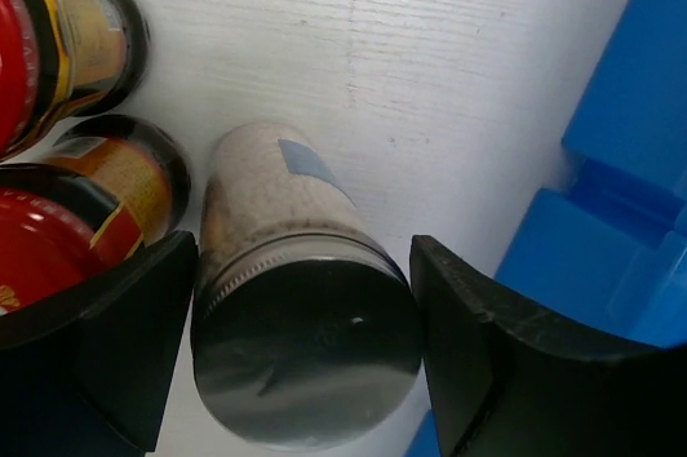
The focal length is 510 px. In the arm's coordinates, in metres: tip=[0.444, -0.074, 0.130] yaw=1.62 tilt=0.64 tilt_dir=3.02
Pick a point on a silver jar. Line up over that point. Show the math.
Silver jar: pixel (309, 337)
Where the gripper would land: (300, 245)
Gap right in the image ≈ 0.000 m
Gap up in the image ≈ -0.009 m
Image right, in the arm's axes = (cos(yaw), sin(yaw)) = (cos(1.62), sin(1.62)) = (-0.049, 0.999)
Image up, in the arm's axes = (-sin(yaw), cos(yaw)) = (-0.999, -0.049)
Move = gap right × image right + gap up × image up = 0.000 × (-0.049, 0.999) + (-0.009) × (-0.999, -0.049) = (0.009, 0.000) m
New position = tip + move = (0.444, -0.074) + (0.009, 0.000) = (0.453, -0.074) m
Distance to move = √(0.009² + 0.000²) = 0.009 m
Lined up before moving (within 0.02 m)? 0.009 < 0.02, so yes
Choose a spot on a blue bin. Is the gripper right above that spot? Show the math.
Blue bin: pixel (656, 124)
Where the gripper would land: (300, 245)
Gap right in the image ≈ 0.152 m
Gap up in the image ≈ 0.028 m
Image right, in the arm's axes = (cos(yaw), sin(yaw)) = (cos(1.62), sin(1.62)) = (-0.049, 0.999)
Image up, in the arm's axes = (-sin(yaw), cos(yaw)) = (-0.999, -0.049)
Move = gap right × image right + gap up × image up = 0.152 × (-0.049, 0.999) + 0.028 × (-0.999, -0.049) = (-0.035, 0.150) m
New position = tip + move = (0.444, -0.074) + (-0.035, 0.150) = (0.409, 0.076) m
Distance to move = √((-0.035)² + 0.150²) = 0.154 m
Lined up (within 0.02 m)? 0.154 ≥ 0.02, so no
